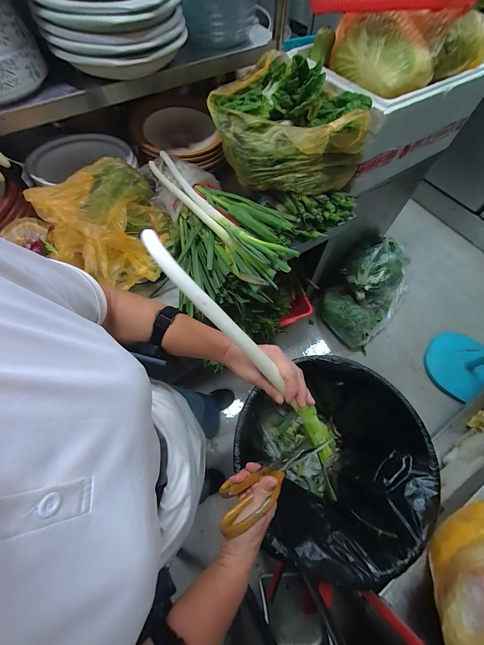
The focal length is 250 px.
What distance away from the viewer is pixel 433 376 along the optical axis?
149.6cm

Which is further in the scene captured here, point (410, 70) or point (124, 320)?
point (410, 70)

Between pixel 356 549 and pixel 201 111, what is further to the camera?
pixel 201 111

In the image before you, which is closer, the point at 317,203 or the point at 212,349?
the point at 212,349

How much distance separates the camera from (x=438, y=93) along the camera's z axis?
2.442ft

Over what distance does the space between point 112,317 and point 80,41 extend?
0.679 metres

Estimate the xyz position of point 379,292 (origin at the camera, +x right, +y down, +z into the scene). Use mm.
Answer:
(760, -164, 1386)

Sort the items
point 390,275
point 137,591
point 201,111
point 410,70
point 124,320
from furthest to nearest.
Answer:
point 390,275 → point 201,111 → point 410,70 → point 124,320 → point 137,591

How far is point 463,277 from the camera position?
183.8 cm

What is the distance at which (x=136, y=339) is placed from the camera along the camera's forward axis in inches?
15.22

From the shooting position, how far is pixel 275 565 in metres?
1.113

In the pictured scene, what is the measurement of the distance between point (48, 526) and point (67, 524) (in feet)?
0.039

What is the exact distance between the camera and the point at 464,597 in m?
0.420

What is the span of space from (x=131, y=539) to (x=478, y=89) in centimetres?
138.3

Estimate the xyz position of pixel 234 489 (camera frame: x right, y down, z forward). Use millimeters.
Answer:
(-12, 270, 408)

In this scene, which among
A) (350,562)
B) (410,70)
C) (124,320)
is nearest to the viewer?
(124,320)

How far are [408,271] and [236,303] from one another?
6.327 ft

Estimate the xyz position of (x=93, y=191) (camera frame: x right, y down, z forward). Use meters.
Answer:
(-0.377, -0.333, 0.640)

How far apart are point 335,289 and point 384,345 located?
0.464 m

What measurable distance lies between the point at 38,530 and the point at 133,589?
80 millimetres

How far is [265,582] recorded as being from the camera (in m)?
1.081

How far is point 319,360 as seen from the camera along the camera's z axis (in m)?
0.713

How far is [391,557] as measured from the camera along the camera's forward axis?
0.538 m
